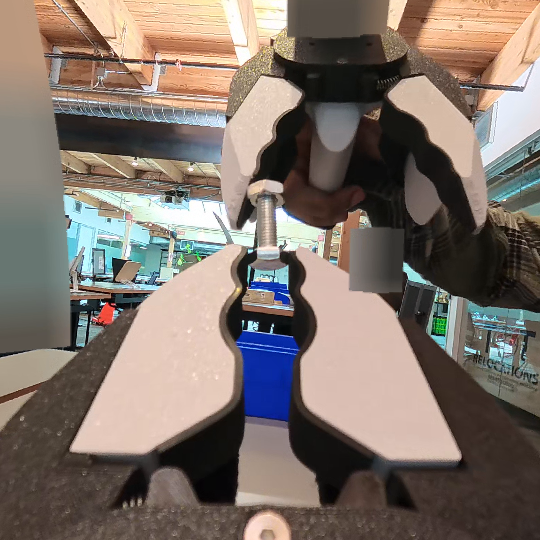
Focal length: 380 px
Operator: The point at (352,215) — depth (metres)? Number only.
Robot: 3.68
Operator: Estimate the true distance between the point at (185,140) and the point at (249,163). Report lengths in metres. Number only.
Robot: 4.79
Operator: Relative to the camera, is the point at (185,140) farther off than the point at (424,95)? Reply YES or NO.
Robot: YES.
